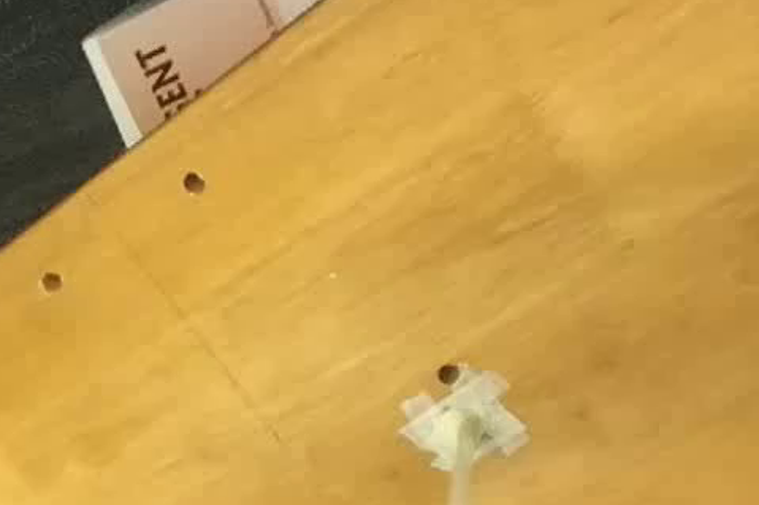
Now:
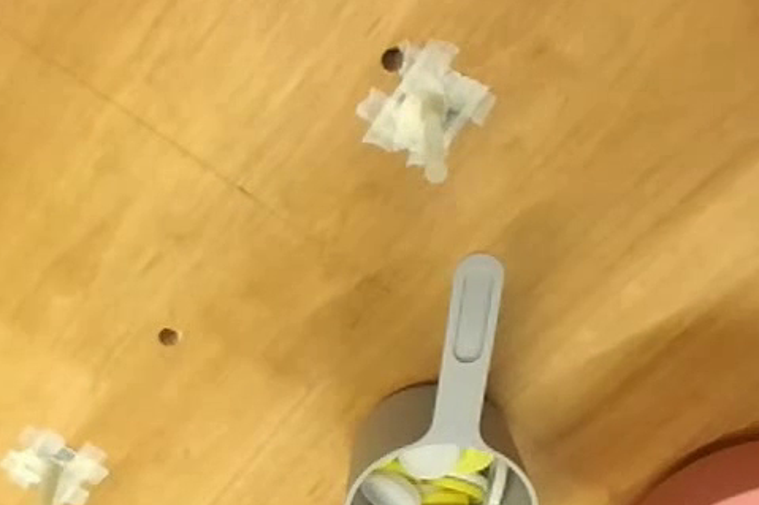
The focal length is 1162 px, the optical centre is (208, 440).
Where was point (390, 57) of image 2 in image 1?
[447, 372]
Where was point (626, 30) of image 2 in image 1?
[662, 423]
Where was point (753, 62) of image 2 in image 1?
out of view
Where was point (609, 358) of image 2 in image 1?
out of view
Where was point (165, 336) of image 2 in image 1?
out of view
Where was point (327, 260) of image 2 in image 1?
out of view
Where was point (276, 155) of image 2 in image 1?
[316, 416]
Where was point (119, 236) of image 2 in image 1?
[150, 433]
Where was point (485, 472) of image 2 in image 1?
out of view
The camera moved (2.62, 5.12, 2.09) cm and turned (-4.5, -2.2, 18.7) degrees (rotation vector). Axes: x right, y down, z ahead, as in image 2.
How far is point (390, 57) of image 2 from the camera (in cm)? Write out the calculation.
In image 1: (447, 372)
Lens distortion: small
Corrected for the turn = (447, 372) rotated by (4.5, 2.2, -18.7) degrees = (446, 198)
Parallax in y = 198 − 57 = 141 px
Pixels from centre = 198 − 440 = -242 px
Depth = (focal length × move down − pixels from centre × move ahead) / parallax = (1162 × 5.12 − (-242) × 2.09) / 141 = (5949.44 − (-505.78)) / 141 = 6455.22 / 141 = 45.8 cm
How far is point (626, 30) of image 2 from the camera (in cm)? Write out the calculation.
In image 1: (662, 423)
Lens distortion: small
Corrected for the turn = (662, 423) rotated by (4.5, 2.2, -18.7) degrees = (673, 176)
Parallax in y = 176 − 30 = 146 px
Pixels from centre = 176 − 440 = -264 px
Depth = (focal length × move down − pixels from centre × move ahead) / parallax = (1162 × 5.12 − (-264) × 2.09) / 146 = (5949.44 − (-551.76)) / 146 = 6501.2 / 146 = 44.5 cm
